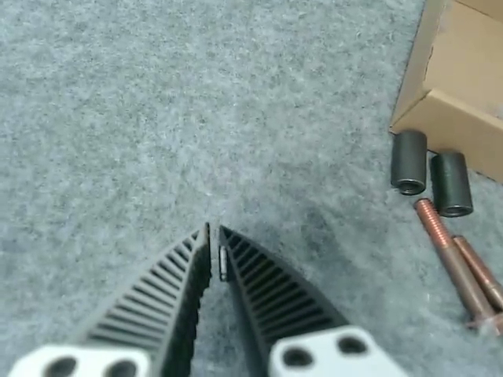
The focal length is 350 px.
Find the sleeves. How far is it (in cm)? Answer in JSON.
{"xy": [452, 184], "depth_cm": 19.3}
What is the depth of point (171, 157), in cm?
19.4
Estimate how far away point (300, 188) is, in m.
0.198
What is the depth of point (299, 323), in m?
0.085
